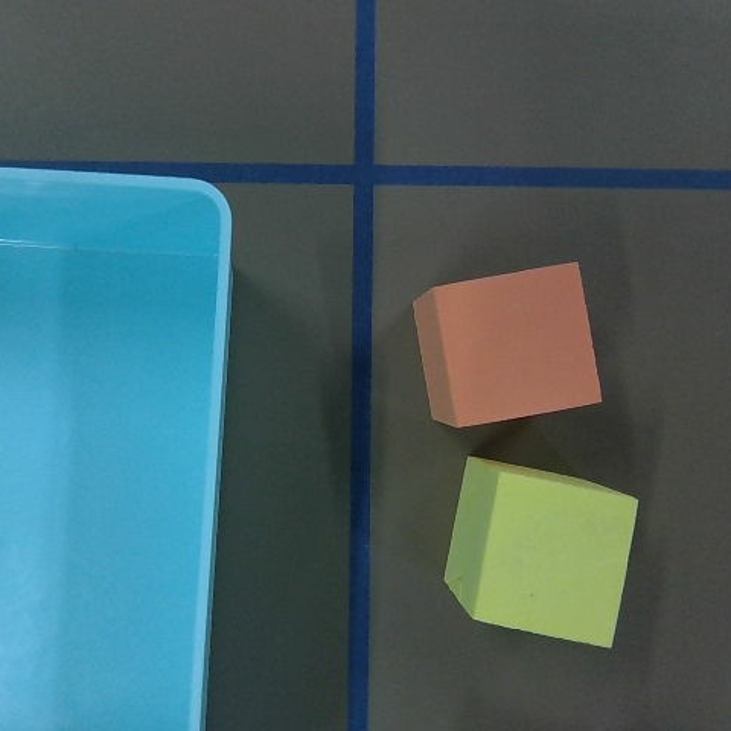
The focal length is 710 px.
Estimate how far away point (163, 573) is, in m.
0.358
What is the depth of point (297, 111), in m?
0.360
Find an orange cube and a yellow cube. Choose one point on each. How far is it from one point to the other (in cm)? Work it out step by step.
Orange cube: at (507, 341), depth: about 30.1 cm
Yellow cube: at (541, 553), depth: about 30.0 cm
Difference in the image plane: about 9.1 cm
Depth difference = 30.1 - 30.0 = 0.1 cm
Distance = sqrt(difference in the image plane^2 + depth difference^2) = sqrt(9.1^2 + 0.1^2) = 9.1 cm
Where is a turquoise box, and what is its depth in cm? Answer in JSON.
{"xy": [12, 457], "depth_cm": 35.8}
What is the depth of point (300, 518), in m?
0.361
